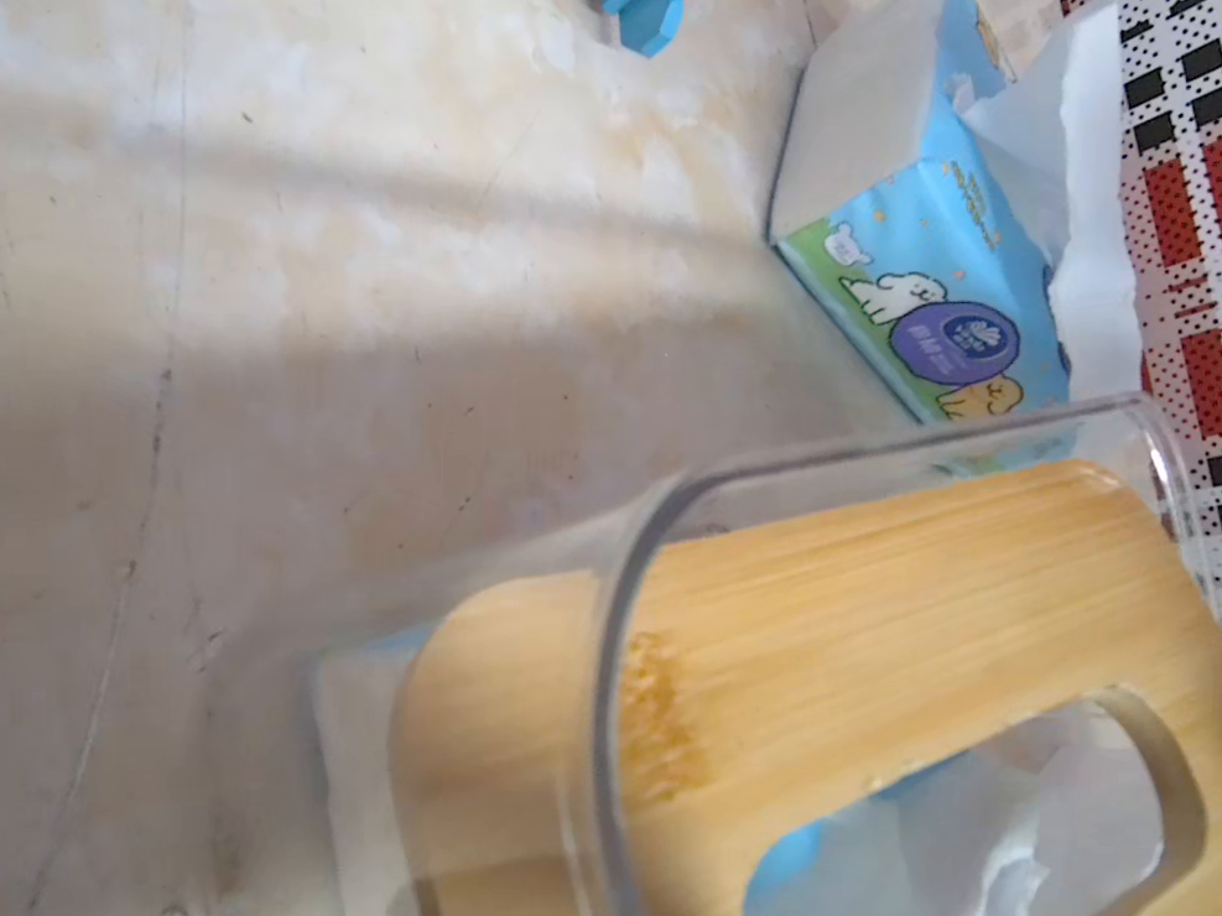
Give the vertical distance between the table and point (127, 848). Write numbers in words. zero centimetres
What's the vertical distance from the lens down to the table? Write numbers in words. fifteen centimetres
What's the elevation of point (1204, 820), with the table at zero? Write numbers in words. eleven centimetres
